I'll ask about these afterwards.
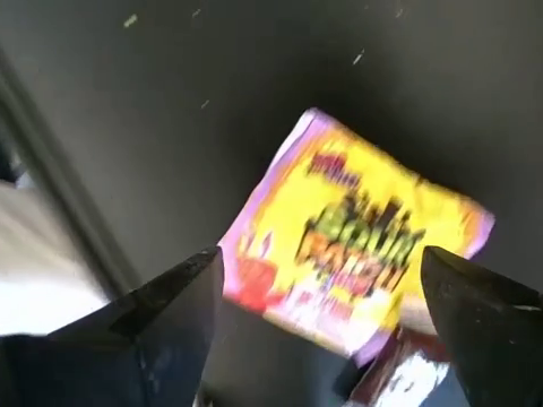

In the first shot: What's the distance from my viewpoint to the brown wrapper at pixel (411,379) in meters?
Estimated at 0.142 m.
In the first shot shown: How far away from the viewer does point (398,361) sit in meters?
About 0.140 m from the camera.
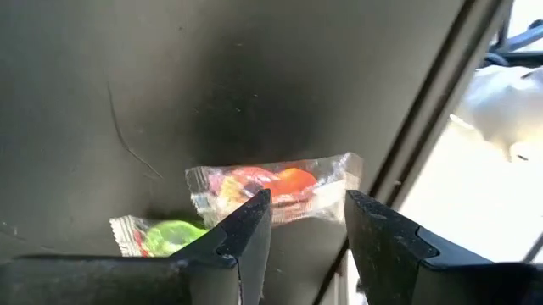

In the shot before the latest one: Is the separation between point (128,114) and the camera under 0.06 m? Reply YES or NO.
NO.
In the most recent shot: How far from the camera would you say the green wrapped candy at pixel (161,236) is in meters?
Looks like 0.136 m.
